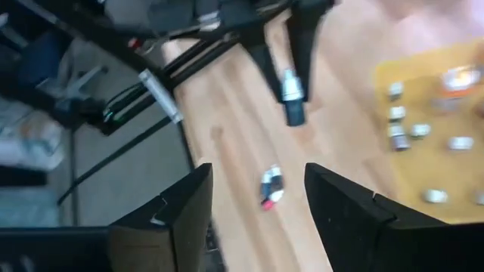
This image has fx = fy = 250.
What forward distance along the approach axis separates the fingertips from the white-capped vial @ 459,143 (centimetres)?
About 24.2 cm.
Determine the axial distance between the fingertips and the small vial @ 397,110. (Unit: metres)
About 0.291 m.
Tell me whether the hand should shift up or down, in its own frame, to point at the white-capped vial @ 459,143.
Down.
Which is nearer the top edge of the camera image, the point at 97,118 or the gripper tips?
The point at 97,118.
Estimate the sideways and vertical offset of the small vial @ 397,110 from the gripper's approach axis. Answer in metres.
Right 0.245 m / down 0.048 m.
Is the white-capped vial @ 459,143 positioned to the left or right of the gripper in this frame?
Right.
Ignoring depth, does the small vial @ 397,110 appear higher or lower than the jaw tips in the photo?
Higher.
